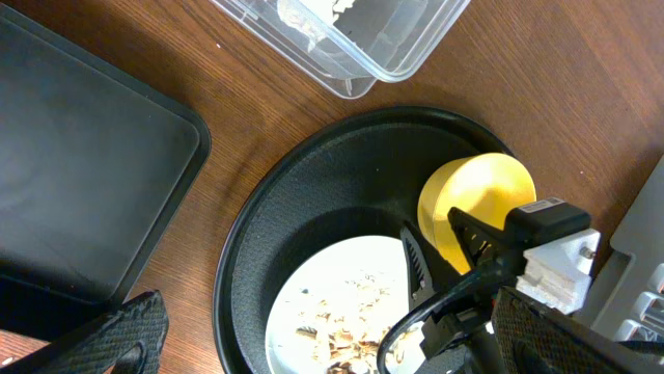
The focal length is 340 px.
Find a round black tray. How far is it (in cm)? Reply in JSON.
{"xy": [337, 193], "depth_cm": 31.9}
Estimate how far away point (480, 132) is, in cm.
34.4
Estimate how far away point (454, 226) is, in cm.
29.9
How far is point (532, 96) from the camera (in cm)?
37.4
